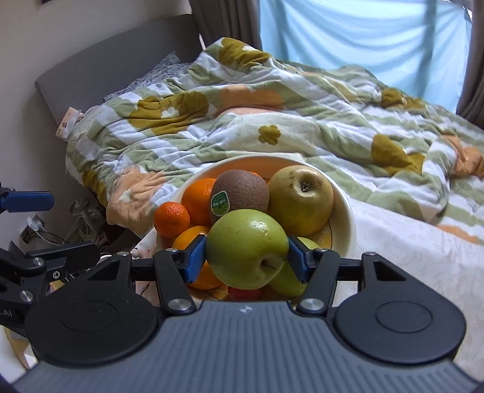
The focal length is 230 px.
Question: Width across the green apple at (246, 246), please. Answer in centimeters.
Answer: About 4.6 centimeters

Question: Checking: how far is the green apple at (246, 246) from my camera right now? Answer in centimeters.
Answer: About 11.3 centimeters

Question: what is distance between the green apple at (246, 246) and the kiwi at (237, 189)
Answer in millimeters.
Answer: About 79 millimeters

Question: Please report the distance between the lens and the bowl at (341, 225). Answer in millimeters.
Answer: About 206 millimeters

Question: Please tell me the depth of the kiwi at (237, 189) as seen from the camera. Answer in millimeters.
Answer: About 187 millimeters

